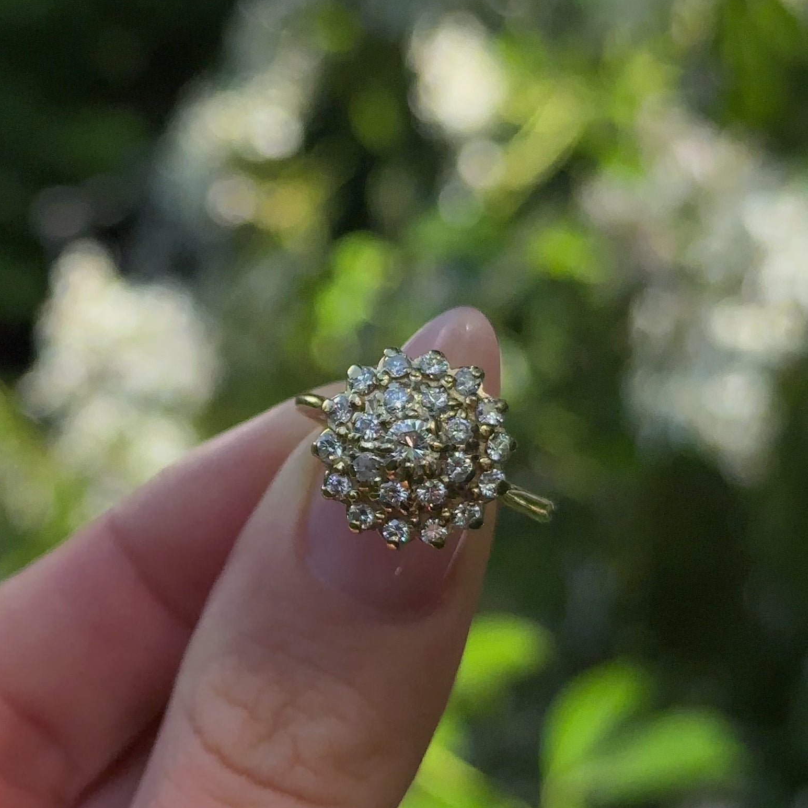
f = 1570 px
Would the diamond cluster ring at (416, 450) be more than 70mm from the camera in this shot?
Answer:
yes
How far away does the spot at pixel (411, 607) sit from the point where this was shot?
Answer:
108mm
How do the spot at pixel (347, 709) and the spot at pixel (245, 448) compare, which is closer to the camera?
Answer:
the spot at pixel (347, 709)
Camera distance of the spot at pixel (274, 751)?
Answer:
110mm
From the spot at pixel (347, 709), how far is the diamond cluster ring at (416, 450)?
Answer:
19mm
From the spot at pixel (245, 448), how far is the spot at pixel (411, 607)?
Answer:
33mm
